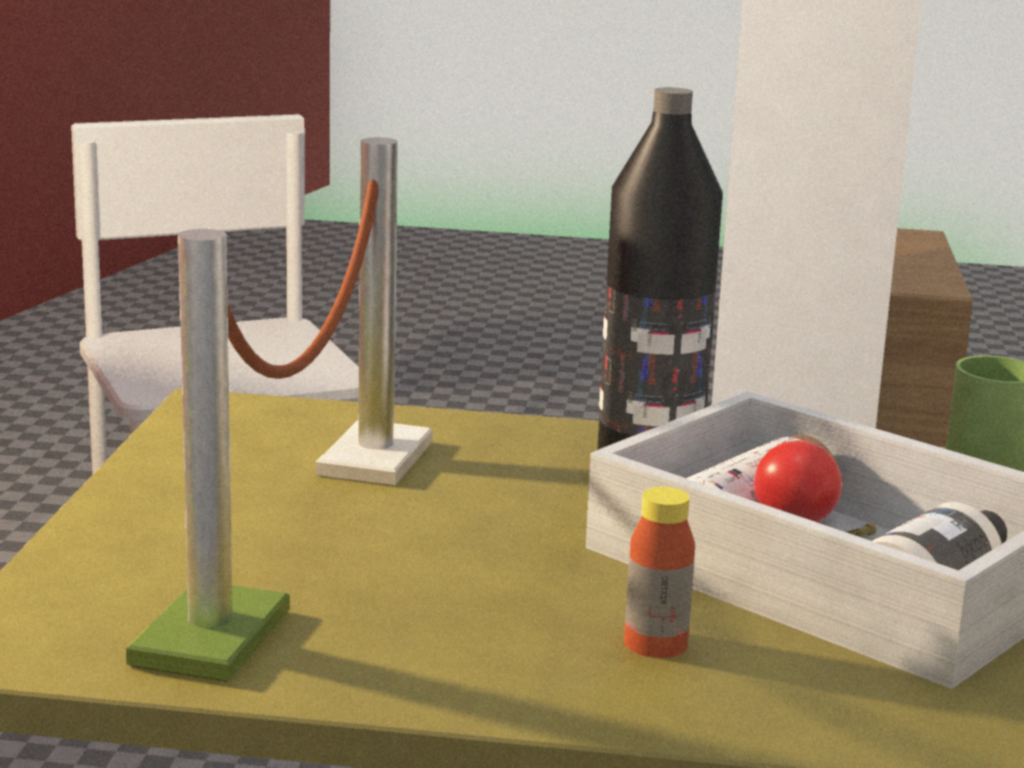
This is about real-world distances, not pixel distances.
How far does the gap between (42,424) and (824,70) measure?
2.215 m

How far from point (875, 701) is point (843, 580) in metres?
0.090

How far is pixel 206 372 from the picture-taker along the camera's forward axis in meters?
1.079

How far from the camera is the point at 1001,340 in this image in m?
5.005

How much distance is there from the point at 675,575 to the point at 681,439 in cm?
23.6

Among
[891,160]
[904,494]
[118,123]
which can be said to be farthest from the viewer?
[118,123]

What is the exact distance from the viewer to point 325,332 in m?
1.298

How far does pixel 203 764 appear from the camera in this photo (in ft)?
8.973

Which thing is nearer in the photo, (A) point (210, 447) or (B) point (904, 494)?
(A) point (210, 447)

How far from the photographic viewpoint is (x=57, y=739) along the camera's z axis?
2.789 meters

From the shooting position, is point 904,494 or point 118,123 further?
point 118,123

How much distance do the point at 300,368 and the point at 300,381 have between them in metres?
1.817

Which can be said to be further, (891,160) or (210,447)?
(891,160)

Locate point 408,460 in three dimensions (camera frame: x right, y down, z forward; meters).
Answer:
(-0.084, 0.062, 1.436)

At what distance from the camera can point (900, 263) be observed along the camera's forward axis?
3.272 m

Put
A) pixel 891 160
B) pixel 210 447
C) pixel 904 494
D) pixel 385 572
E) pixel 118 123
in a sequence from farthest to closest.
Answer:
pixel 118 123
pixel 891 160
pixel 904 494
pixel 385 572
pixel 210 447

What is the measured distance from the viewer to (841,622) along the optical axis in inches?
46.07

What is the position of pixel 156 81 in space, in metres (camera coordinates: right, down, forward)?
(-1.079, -0.918, 5.387)

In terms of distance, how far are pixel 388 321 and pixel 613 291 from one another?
180mm

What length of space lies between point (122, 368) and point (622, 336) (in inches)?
72.56

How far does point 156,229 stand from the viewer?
3.231 m

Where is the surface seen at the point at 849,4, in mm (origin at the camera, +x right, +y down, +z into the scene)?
(492, -553, 2588)

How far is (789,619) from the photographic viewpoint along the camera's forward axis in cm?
119.8
